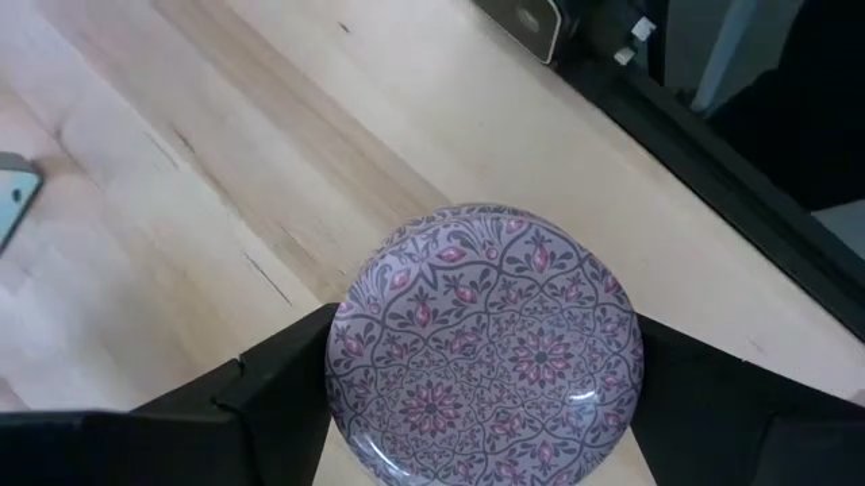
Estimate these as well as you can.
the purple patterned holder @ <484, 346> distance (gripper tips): 1.1 in
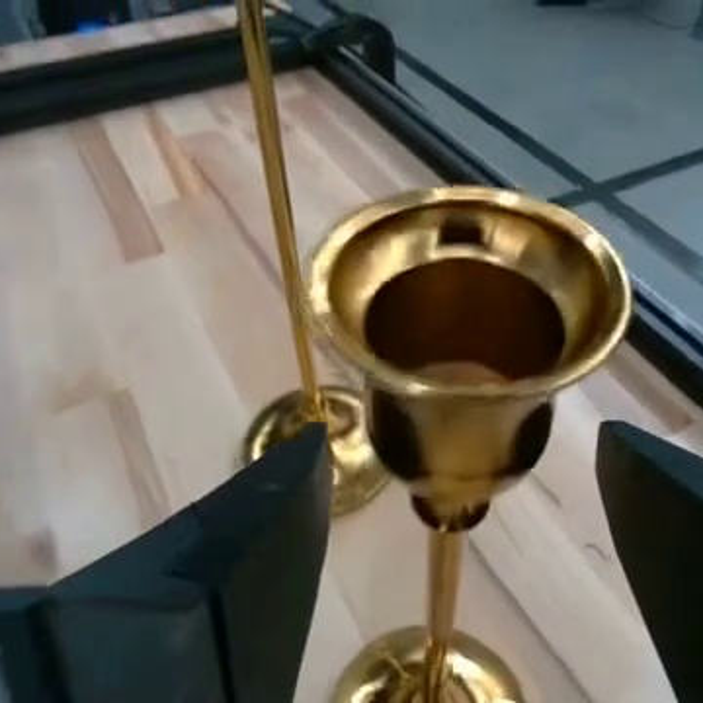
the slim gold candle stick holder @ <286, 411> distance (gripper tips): 7.6 in
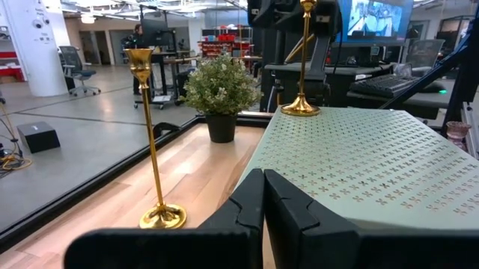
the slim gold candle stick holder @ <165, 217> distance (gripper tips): 11.8 in
